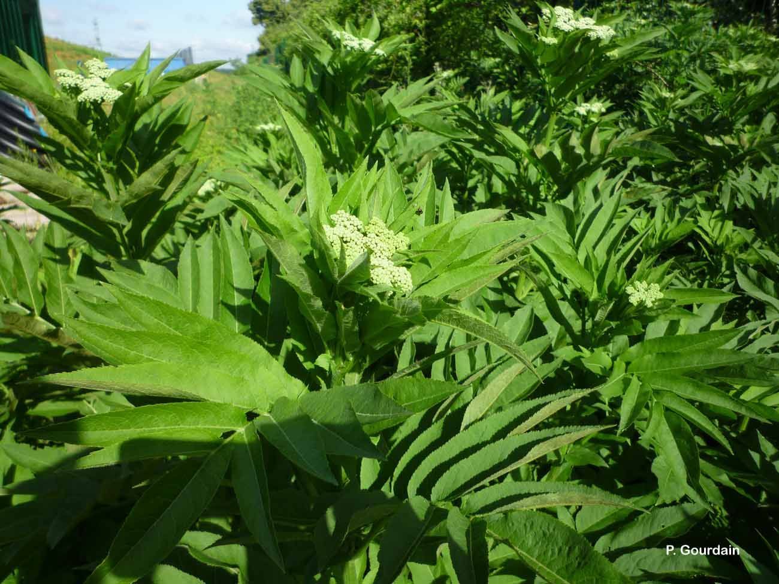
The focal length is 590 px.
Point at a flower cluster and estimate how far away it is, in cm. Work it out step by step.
Pixel: (373, 244)
Endpoints: (330, 215), (413, 283)
Apparent size = √((413 − 330)² + (283 − 215)²) = 107 px
Actual size ≈ 7.3 cm
Distance from the camera = focal length × actual size / apparent size = 590 × 7.3 / 107 = 40.3 cm
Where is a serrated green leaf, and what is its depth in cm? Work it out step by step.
Pixel: (145, 423)
Endpoints: (28, 435), (244, 414)
Apparent size = √((244 − 28)² + (435 − 414)²) = 217 px
Actual size ≈ 14.1 cm
Distance from the camera = focal length × actual size / apparent size = 590 × 14.1 / 217 = 38.3 cm
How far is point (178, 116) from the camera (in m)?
0.559
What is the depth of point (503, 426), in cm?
41.9
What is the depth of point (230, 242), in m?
0.446
